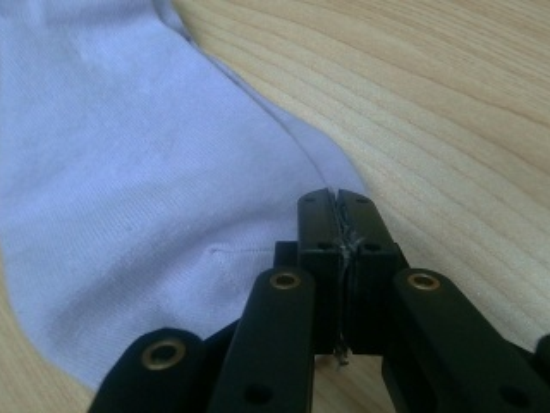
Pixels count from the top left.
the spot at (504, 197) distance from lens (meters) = 0.11
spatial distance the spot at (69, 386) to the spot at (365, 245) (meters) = 0.10
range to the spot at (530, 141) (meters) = 0.11
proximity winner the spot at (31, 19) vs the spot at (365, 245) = spot at (365, 245)
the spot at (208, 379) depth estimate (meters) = 0.06
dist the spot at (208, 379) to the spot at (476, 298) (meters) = 0.08
